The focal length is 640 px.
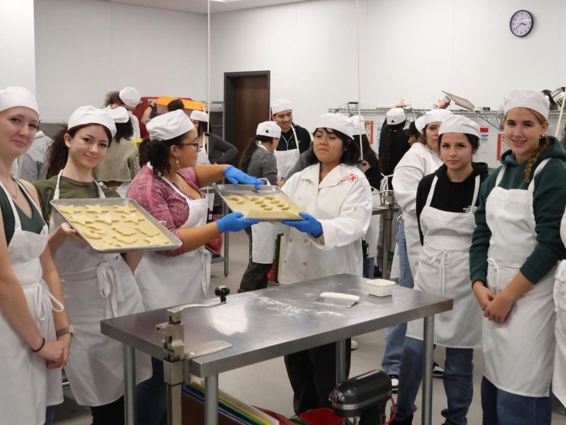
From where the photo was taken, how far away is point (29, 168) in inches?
183

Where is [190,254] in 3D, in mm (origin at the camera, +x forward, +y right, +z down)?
(2346, -338, 152)

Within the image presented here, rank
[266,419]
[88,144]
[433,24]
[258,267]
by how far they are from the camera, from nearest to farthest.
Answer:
[266,419] < [88,144] < [258,267] < [433,24]

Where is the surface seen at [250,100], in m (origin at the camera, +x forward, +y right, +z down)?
(9.19, -0.47, -1.60)

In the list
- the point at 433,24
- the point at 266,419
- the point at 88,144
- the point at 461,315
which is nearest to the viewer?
the point at 266,419

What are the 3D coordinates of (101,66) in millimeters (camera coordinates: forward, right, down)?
(8636, -2411, -1946)

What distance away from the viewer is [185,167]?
7.98ft

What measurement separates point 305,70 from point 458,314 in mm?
6124

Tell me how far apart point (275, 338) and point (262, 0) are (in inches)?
284

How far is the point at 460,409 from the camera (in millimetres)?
2624

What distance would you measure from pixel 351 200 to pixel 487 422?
1002 millimetres

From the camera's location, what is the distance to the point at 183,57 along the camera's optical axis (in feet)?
31.2

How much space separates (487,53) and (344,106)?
6.26 ft

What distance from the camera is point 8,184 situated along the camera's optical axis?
1754mm

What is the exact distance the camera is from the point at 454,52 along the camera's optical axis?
21.6 feet

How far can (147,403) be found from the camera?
7.39 ft

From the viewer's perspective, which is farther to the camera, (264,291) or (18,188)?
(264,291)

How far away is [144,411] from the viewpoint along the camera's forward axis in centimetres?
225

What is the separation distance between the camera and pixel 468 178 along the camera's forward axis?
2.57 metres

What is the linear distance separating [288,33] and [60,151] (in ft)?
21.2

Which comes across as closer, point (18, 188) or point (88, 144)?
point (18, 188)

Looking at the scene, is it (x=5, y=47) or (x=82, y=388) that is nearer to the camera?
(x=82, y=388)

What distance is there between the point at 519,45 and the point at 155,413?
5.24 meters
